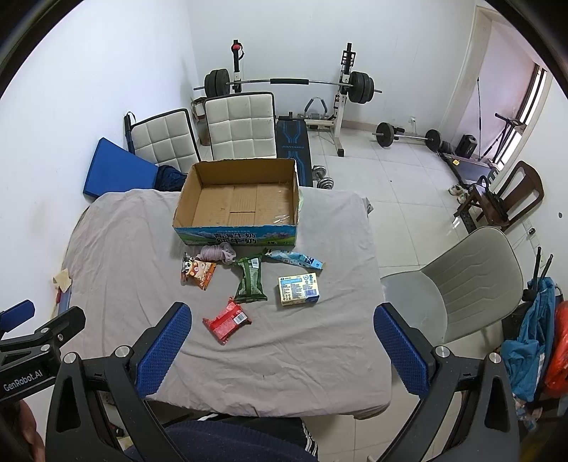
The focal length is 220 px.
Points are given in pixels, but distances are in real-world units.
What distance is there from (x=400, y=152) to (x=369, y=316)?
183.4 cm

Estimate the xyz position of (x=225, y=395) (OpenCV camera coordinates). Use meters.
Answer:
(-0.111, 0.290, 0.314)

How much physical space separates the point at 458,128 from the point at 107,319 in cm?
289.5

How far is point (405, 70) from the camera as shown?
1.228m

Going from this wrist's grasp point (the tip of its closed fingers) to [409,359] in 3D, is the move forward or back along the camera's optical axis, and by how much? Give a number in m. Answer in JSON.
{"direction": "back", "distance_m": 0.058}

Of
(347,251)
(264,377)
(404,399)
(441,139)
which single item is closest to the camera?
(264,377)

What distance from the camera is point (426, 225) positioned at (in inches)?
50.25

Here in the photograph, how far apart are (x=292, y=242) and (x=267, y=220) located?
0.094 meters

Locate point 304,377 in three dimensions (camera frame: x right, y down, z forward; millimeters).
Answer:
(35, 257, 340)

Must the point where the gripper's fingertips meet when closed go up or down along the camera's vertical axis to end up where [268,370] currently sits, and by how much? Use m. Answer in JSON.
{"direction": "down", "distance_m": 0.208}

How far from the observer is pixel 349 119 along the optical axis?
1.762 m

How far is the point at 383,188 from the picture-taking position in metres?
1.441

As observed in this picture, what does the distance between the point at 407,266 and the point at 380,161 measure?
0.939 meters

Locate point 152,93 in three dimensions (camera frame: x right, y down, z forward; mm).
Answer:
(-745, -805, 857)

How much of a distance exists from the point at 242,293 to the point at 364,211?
37.6 cm

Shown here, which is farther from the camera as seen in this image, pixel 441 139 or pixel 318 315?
pixel 441 139

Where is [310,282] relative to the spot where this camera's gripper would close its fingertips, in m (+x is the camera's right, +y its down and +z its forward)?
(0.046, 0.051, 0.284)

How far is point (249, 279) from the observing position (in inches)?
16.39

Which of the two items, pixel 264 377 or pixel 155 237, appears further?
pixel 155 237

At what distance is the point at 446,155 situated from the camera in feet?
5.494

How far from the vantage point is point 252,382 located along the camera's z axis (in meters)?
0.333

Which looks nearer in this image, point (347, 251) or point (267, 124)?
point (347, 251)

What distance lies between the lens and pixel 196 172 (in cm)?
55.0

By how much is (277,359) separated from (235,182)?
46.2 centimetres

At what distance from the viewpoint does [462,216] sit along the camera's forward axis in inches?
51.46

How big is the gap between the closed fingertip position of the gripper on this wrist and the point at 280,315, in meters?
0.304

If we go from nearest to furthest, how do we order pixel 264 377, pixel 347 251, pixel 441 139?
pixel 264 377, pixel 347 251, pixel 441 139
